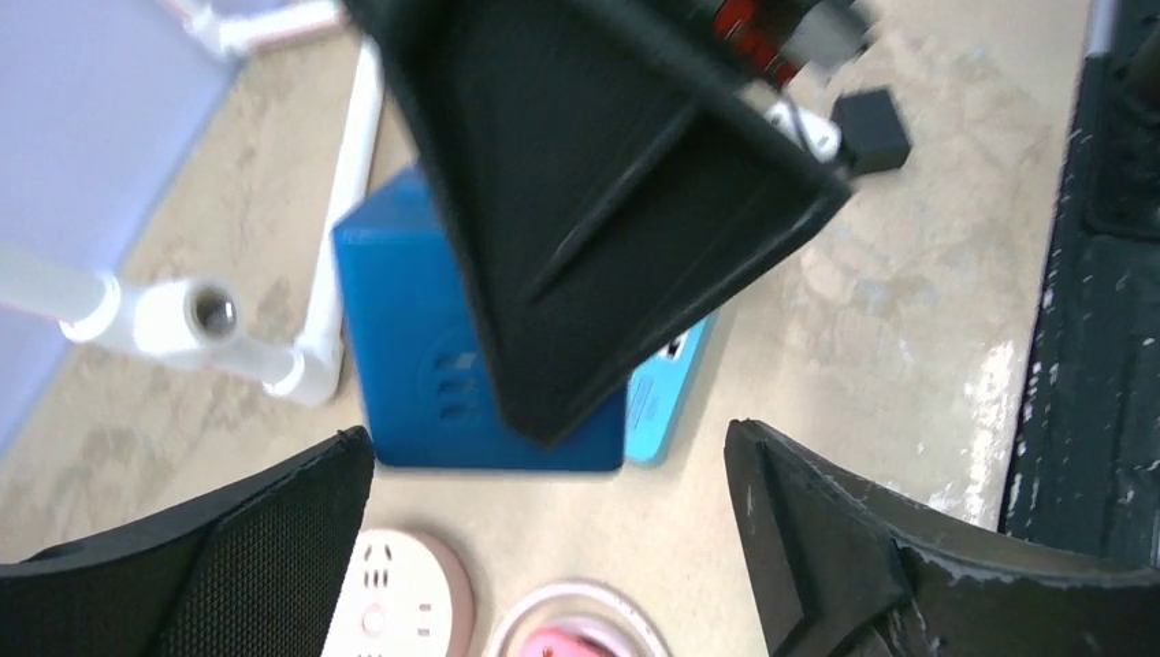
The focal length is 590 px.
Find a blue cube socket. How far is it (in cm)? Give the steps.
Pixel: (432, 414)
Edges: (334, 248), (546, 469)
Size in pixels = √((546 - 334)² + (469 - 248)²) = 306 px
Physical size ≈ 6.4 cm
Depth = focal length · physical size / size in pixels = 590 · 6.4 / 306 = 12.3 cm
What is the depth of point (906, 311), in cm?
35.2
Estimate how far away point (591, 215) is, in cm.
8.9
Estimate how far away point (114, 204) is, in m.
0.551
